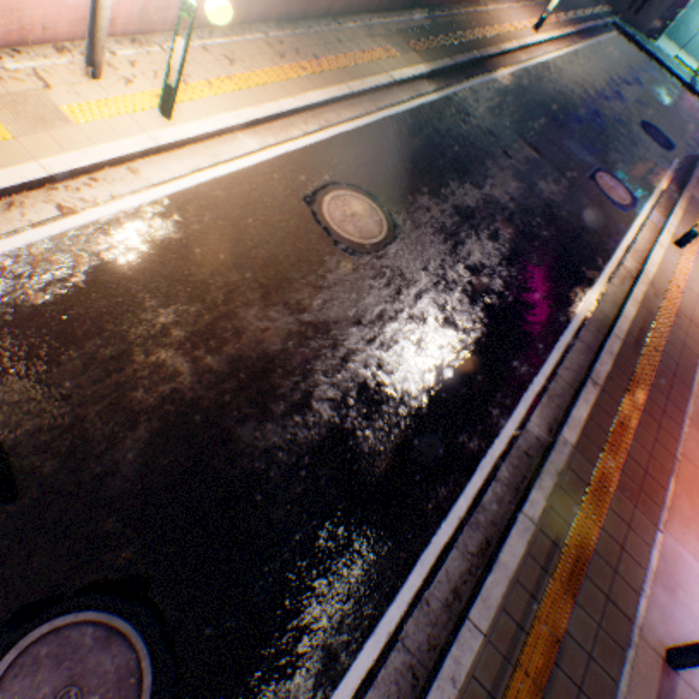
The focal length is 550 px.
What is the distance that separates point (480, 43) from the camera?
528 inches

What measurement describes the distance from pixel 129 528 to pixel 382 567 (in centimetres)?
231

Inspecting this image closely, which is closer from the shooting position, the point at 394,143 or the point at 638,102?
the point at 394,143

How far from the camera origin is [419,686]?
5224 millimetres

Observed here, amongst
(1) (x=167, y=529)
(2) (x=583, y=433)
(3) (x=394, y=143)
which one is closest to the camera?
(1) (x=167, y=529)

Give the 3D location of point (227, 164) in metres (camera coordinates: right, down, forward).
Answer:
(-1.68, -2.62, 7.57)

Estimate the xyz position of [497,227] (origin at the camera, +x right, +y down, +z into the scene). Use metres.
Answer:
(2.69, -2.23, 9.51)

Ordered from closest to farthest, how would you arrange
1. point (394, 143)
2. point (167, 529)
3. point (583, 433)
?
1. point (167, 529)
2. point (583, 433)
3. point (394, 143)

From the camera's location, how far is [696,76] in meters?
22.5

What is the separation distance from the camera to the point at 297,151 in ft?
27.3

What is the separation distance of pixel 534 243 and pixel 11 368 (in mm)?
8133

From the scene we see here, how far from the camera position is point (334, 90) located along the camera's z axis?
30.5 ft

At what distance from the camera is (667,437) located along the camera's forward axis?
8.07 meters

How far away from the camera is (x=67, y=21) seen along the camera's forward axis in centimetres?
690

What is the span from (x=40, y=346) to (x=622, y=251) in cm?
1049

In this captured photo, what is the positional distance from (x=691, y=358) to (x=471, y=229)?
15.3 feet

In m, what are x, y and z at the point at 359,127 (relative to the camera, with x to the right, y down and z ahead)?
(0.20, -3.97, 9.37)

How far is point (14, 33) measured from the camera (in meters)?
6.59

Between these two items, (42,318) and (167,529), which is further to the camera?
(42,318)

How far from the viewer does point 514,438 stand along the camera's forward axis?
7.13 meters

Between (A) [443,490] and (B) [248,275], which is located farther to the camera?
(B) [248,275]

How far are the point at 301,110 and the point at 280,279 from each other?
3.55 meters

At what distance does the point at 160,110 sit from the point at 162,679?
6277mm
